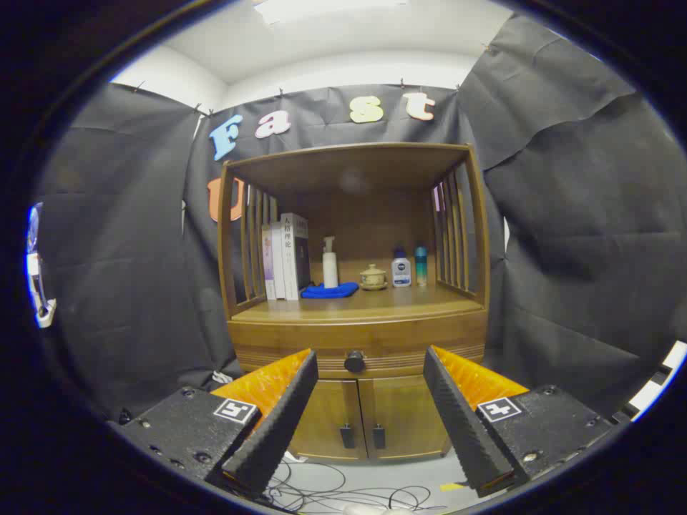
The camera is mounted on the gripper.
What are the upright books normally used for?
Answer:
Reading
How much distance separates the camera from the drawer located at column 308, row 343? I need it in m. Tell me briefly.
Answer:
0.413 m or so.
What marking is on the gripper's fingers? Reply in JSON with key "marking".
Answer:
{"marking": "black and white square fiducial tags"}
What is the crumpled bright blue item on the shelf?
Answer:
A folded cloth
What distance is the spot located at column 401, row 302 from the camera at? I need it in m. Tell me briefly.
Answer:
0.519 m.
